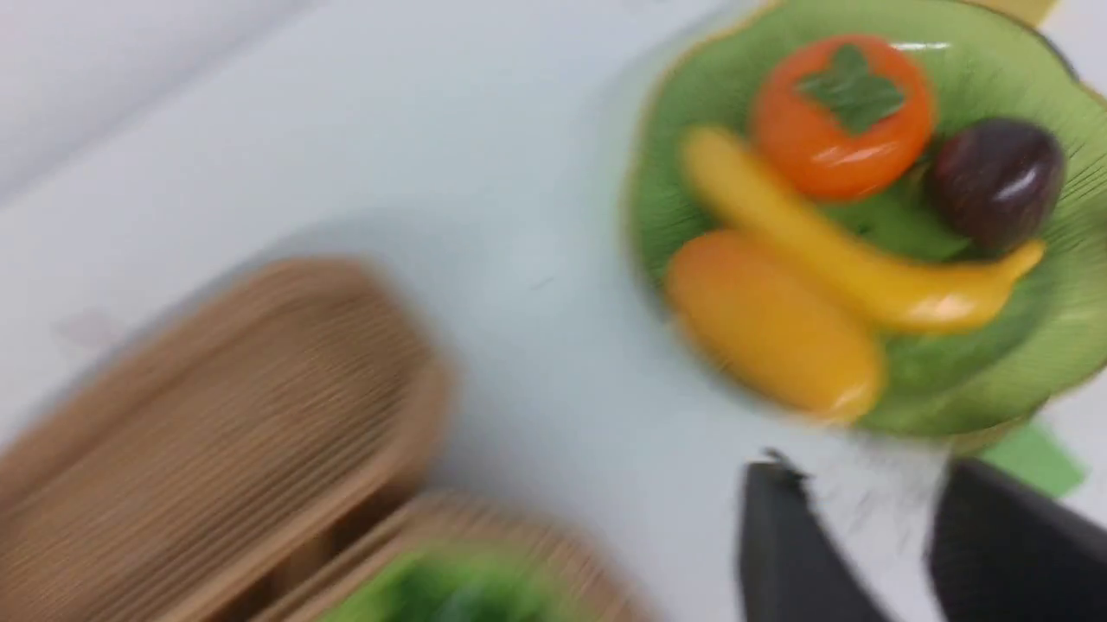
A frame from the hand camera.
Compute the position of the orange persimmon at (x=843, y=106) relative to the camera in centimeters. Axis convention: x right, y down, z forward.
[14.3, -10.8, 39.4]

